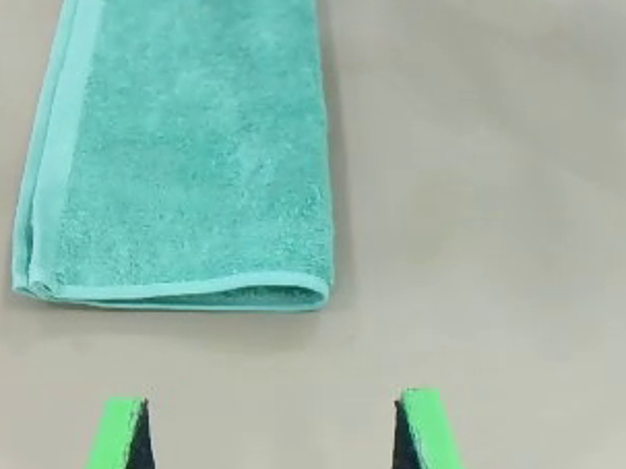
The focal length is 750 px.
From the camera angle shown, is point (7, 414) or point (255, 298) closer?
point (7, 414)

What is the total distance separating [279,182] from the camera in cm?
41.7

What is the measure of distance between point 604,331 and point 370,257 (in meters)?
0.138

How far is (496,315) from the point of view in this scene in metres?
0.393

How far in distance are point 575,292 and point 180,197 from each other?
22.7cm

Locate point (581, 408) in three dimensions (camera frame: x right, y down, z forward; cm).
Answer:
(14.0, 9.0, 36.6)

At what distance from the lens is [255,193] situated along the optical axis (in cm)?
41.0

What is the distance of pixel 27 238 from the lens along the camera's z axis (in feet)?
1.270

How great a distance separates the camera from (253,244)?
1.265 ft

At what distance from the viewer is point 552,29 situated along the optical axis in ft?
1.747

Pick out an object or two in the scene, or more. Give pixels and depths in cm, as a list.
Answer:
- towel (182,118): 44.1 cm

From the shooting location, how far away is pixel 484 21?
1.732ft

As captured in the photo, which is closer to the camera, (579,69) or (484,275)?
(484,275)

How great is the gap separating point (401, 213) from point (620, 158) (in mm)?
163

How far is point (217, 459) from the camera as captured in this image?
336mm

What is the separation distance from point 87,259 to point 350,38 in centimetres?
24.1

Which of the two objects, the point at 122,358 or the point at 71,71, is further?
the point at 71,71

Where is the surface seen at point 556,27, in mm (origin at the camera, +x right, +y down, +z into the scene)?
(185, -155, 533)
